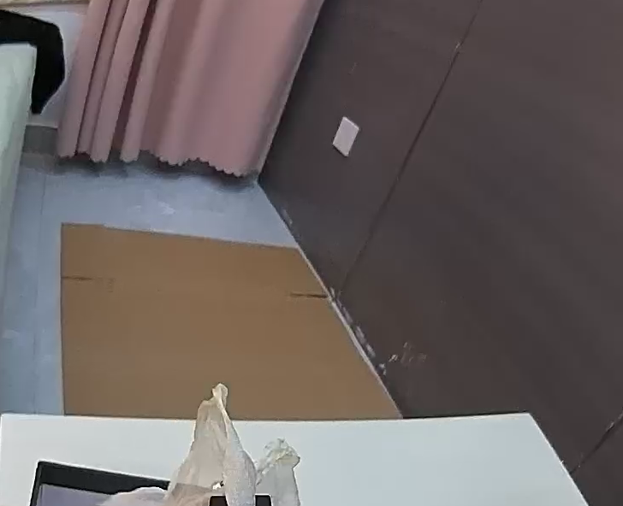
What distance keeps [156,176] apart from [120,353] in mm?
855

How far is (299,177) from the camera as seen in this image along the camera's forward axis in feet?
5.311

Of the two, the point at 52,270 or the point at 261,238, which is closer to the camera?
the point at 52,270

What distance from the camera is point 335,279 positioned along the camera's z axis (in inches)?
54.67

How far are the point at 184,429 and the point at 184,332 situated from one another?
2.570 feet

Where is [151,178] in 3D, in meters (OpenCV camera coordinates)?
(-0.497, -0.252, 1.625)

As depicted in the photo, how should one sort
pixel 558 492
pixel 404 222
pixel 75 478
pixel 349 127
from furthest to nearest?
pixel 349 127
pixel 404 222
pixel 558 492
pixel 75 478

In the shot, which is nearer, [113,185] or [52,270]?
[52,270]

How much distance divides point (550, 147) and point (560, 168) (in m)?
0.047

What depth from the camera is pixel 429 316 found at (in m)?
1.077

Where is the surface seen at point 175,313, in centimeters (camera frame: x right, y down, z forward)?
(-28.8, 12.5, 109.2)

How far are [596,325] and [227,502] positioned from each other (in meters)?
0.794

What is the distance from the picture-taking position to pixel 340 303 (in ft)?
4.442

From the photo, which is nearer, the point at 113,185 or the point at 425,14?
the point at 425,14

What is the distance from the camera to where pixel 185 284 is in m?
1.194

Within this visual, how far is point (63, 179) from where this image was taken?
4.696ft

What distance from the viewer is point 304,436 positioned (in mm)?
325

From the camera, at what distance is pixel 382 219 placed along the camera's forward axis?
125.5cm

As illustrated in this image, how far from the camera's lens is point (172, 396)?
889mm

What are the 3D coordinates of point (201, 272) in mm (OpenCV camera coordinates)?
(-266, 44, 1264)

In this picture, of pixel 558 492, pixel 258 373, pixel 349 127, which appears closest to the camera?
pixel 558 492

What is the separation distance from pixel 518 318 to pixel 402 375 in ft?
1.065

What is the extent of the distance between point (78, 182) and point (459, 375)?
3.806ft
